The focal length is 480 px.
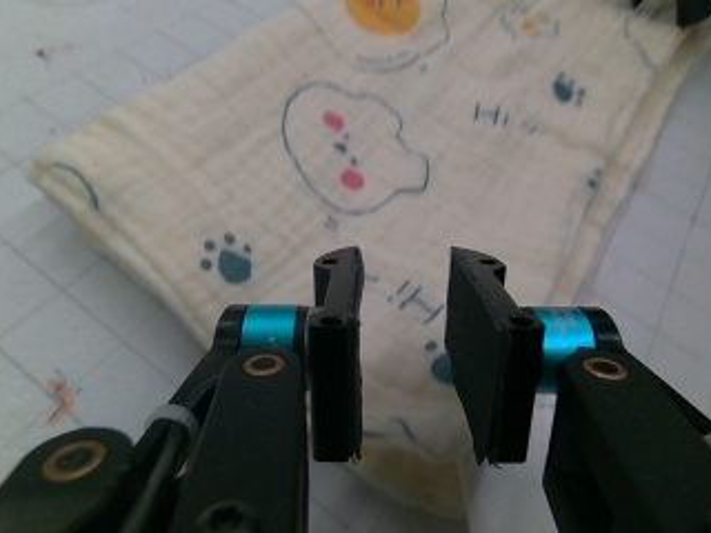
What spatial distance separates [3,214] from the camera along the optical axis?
141mm

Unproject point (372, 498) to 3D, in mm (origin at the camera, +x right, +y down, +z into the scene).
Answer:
(4, 54, 112)

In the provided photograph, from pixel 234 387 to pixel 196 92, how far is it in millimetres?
138

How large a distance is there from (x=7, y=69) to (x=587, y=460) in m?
0.215

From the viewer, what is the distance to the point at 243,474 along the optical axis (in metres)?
0.050

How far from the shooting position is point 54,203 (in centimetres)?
13.4

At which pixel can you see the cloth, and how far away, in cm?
(254, 167), 16.2 cm

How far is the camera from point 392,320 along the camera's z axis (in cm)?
13.8

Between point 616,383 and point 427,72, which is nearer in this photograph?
point 616,383

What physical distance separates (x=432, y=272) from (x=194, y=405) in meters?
0.094

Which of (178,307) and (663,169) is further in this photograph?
(663,169)

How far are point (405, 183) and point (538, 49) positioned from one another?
11.8cm

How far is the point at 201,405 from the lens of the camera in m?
0.070

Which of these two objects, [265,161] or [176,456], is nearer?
[176,456]

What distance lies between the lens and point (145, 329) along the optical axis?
0.127 metres

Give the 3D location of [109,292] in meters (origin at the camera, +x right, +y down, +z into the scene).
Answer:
(-0.067, 0.007, 0.131)

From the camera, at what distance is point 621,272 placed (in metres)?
0.160

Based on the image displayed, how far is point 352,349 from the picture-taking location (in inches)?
2.91
